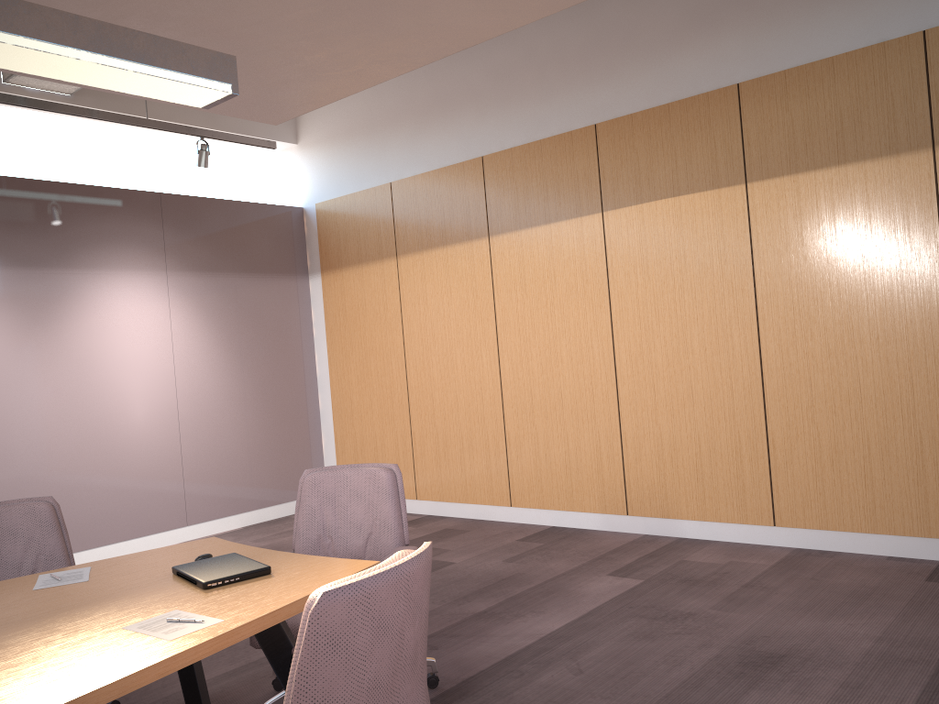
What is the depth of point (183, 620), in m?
2.22
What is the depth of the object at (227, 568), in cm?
273.0
